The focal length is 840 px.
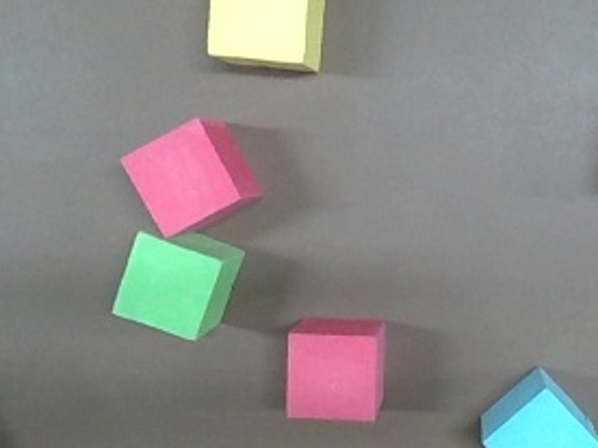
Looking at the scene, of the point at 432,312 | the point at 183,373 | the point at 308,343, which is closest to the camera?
the point at 308,343

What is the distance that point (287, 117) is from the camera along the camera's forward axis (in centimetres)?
61.7

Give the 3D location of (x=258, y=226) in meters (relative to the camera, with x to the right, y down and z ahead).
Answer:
(-0.027, 0.003, 0.627)

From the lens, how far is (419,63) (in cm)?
59.3

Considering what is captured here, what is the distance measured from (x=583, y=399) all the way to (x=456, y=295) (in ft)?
0.40

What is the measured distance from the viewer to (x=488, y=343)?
1.955 feet

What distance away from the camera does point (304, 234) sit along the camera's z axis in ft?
2.04

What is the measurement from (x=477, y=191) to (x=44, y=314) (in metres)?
0.34

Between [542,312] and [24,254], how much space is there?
38.4cm

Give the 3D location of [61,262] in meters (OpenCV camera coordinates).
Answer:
(-0.171, 0.031, 0.659)

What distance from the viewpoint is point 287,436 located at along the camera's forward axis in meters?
0.63

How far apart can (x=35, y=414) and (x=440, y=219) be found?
1.123 ft

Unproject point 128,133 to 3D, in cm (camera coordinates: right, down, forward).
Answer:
(-11.9, -6.4, 64.2)

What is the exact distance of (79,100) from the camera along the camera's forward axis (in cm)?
64.8

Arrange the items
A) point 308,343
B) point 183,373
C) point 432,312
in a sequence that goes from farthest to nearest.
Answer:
point 183,373
point 432,312
point 308,343

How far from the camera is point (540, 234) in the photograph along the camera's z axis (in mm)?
582

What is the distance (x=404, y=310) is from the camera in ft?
2.00

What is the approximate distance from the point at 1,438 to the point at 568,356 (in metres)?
0.44

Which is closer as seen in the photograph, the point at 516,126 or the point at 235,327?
the point at 516,126

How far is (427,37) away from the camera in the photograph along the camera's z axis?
59.0cm

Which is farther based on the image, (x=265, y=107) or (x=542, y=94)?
(x=265, y=107)

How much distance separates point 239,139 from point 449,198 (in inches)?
6.15

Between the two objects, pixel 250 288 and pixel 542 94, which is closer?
pixel 542 94
